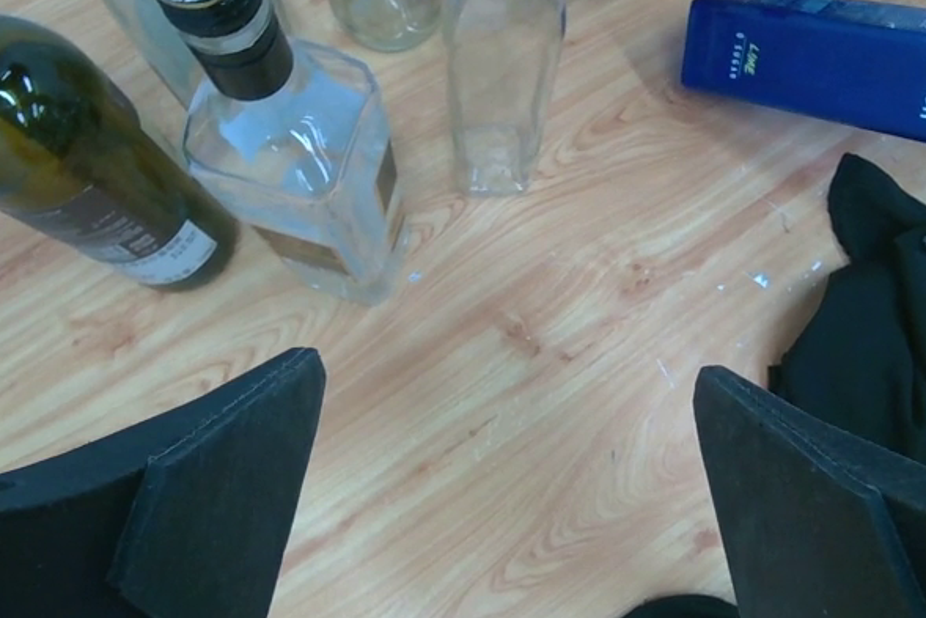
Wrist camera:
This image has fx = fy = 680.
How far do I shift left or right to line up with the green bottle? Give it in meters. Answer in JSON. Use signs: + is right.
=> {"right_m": -0.177}
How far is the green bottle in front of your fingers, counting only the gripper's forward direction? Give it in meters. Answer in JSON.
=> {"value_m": 0.131}
